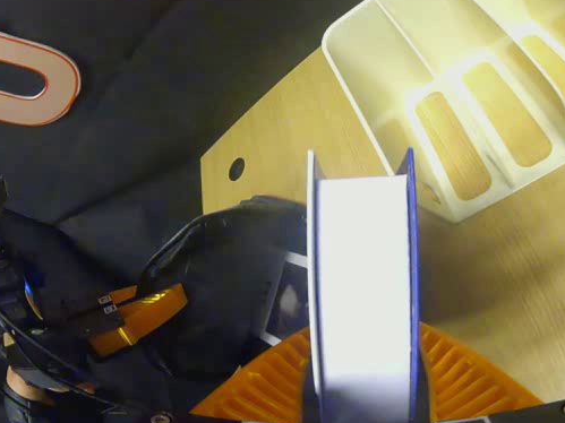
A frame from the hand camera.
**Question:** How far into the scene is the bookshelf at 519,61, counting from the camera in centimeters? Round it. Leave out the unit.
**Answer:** 35

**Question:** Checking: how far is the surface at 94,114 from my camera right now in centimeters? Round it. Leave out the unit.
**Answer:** 69

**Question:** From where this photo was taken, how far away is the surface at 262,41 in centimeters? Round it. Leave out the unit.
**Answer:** 62

